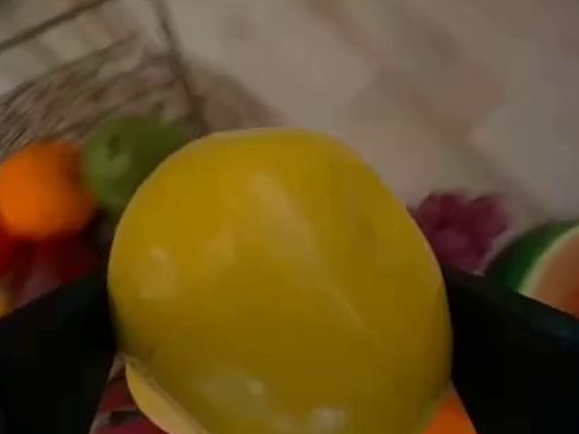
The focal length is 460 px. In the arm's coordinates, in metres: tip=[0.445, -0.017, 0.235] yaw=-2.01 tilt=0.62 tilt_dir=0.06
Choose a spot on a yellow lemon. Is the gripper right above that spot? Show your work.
Yellow lemon: pixel (280, 297)
Where the gripper would land: (282, 284)
Offset right in the picture ≈ 0.008 m
Offset up in the picture ≈ -0.003 m
Picture right, in the arm's axes = (cos(yaw), sin(yaw)) = (cos(-2.01), sin(-2.01)) = (-0.425, -0.905)
Picture up, in the arm's axes = (-sin(yaw), cos(yaw)) = (0.905, -0.425)
Move = offset right × picture right + offset up × picture up = 0.008 × (-0.425, -0.905) + (-0.003) × (0.905, -0.425) = (-0.006, -0.006) m
New position = tip + move = (0.445, -0.017) + (-0.006, -0.006) = (0.439, -0.023) m
Length of the move = √((-0.006)² + (-0.006)²) = 0.008 m
Lined up (within 0.02 m)? 0.008 < 0.02, so yes
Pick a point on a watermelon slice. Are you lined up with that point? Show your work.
Watermelon slice: pixel (554, 264)
Where the gripper would land: (282, 284)
Offset right in the picture ≈ 0.117 m
Offset up in the picture ≈ 0.013 m
Picture right, in the arm's axes = (cos(yaw), sin(yaw)) = (cos(-2.01), sin(-2.01)) = (-0.425, -0.905)
Picture up, in the arm's axes = (-sin(yaw), cos(yaw)) = (0.905, -0.425)
Move = offset right × picture right + offset up × picture up = 0.117 × (-0.425, -0.905) + 0.013 × (0.905, -0.425) = (-0.038, -0.111) m
New position = tip + move = (0.445, -0.017) + (-0.038, -0.111) = (0.407, -0.128) m
Length of the move = √((-0.038)² + (-0.111)²) = 0.117 m
Lined up (within 0.02 m)? 0.117 ≥ 0.02, so no
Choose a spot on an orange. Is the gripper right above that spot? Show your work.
Orange: pixel (42, 202)
Where the gripper would land: (282, 284)
Offset right in the picture ≈ -0.203 m
Offset up in the picture ≈ 0.057 m
Picture right, in the arm's axes = (cos(yaw), sin(yaw)) = (cos(-2.01), sin(-2.01)) = (-0.425, -0.905)
Picture up, in the arm's axes = (-sin(yaw), cos(yaw)) = (0.905, -0.425)
Move = offset right × picture right + offset up × picture up = -0.203 × (-0.425, -0.905) + 0.057 × (0.905, -0.425) = (0.138, 0.159) m
New position = tip + move = (0.445, -0.017) + (0.138, 0.159) = (0.583, 0.142) m
Length of the move = √(0.138² + 0.159²) = 0.211 m
Lined up (within 0.02 m)? 0.211 ≥ 0.02, so no
